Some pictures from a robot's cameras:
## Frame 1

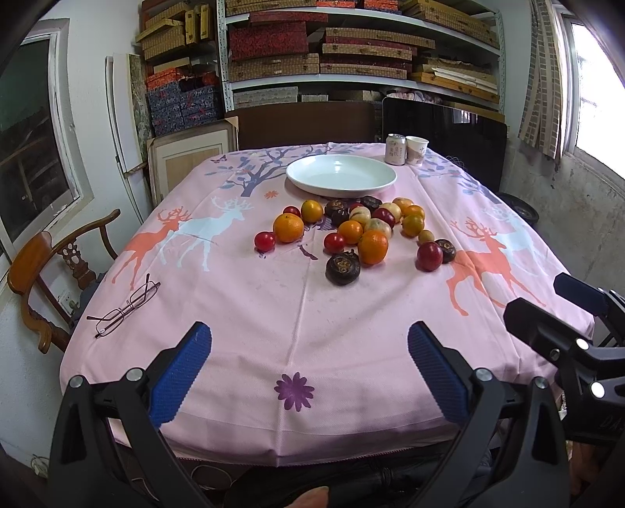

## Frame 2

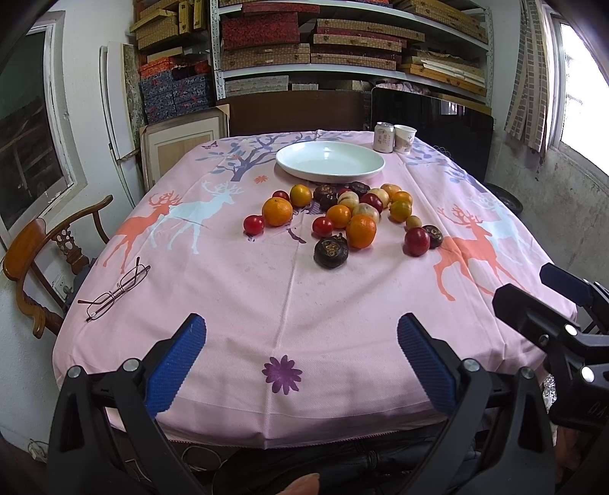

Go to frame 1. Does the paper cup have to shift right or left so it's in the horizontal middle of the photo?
Left
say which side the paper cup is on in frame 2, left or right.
Right
